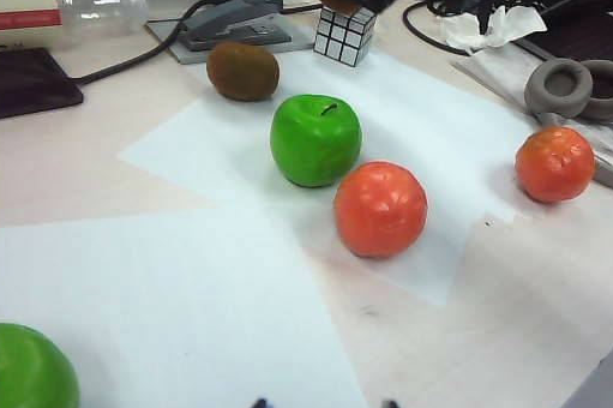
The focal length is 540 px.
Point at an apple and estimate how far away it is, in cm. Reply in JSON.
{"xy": [314, 129], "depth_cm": 44.9}
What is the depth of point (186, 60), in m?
0.589
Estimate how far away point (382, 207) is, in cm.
40.3
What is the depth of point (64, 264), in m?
0.366
